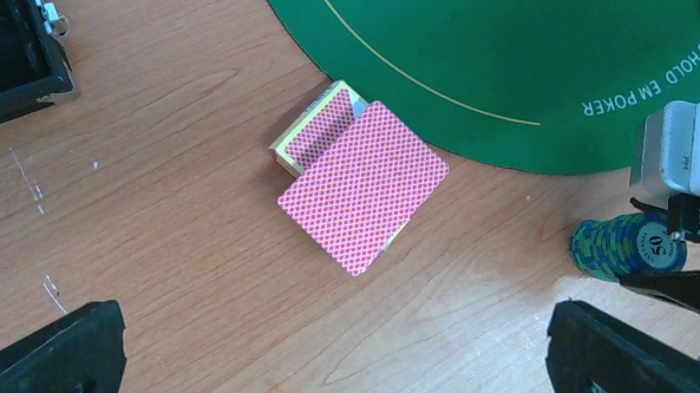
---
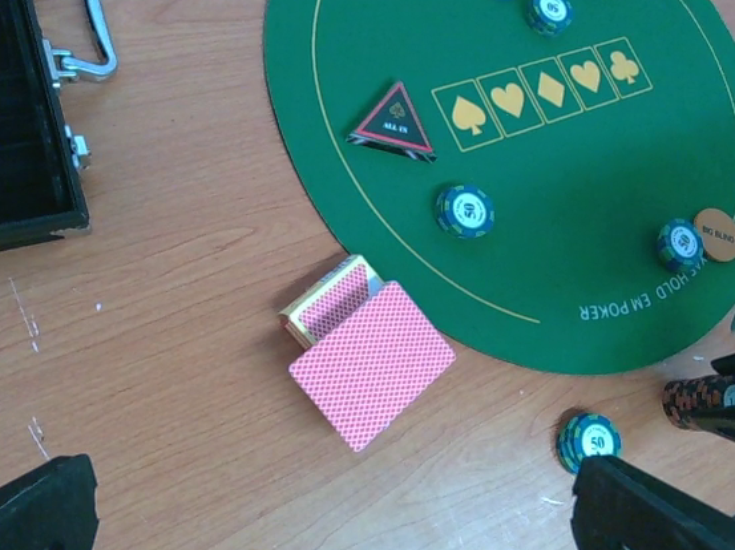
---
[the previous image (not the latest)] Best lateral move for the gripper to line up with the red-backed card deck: right.
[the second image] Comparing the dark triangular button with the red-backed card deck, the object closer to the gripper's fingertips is the red-backed card deck.
